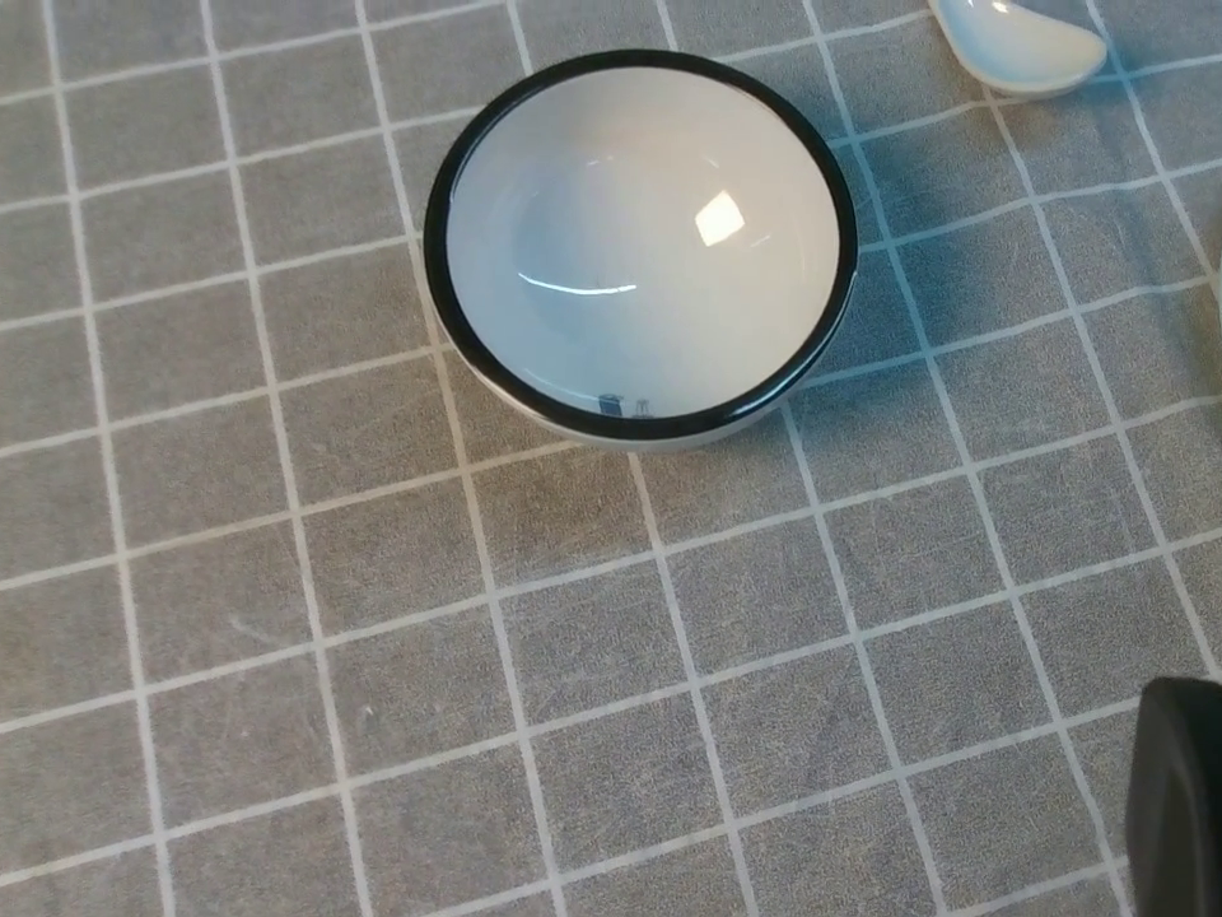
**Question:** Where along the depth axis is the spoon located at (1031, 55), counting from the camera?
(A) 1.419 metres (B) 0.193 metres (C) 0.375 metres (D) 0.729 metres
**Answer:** C

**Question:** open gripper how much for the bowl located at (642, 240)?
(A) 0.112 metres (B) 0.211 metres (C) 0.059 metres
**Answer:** A

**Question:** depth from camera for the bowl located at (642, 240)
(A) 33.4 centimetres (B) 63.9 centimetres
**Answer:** A

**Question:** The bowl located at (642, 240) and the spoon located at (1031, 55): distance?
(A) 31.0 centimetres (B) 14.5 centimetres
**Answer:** B

